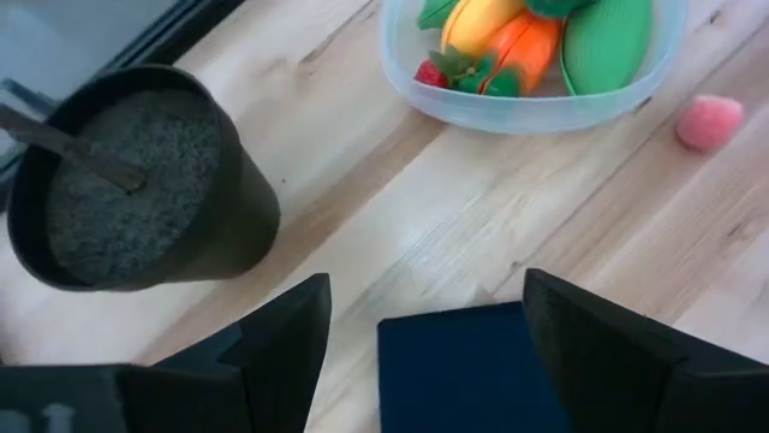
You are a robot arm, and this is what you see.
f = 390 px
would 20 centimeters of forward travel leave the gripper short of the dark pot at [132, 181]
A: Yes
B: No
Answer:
B
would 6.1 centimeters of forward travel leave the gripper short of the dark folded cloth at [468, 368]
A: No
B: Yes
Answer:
B
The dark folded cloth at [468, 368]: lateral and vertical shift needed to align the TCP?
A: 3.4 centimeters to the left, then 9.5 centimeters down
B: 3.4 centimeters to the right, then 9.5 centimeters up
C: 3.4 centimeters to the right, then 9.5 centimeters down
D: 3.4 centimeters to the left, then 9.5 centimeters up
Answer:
C
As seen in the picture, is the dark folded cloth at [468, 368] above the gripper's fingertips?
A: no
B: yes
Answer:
A
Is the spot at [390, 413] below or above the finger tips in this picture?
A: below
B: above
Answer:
A
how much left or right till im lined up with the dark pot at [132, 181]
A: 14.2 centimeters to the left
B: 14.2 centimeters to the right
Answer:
A
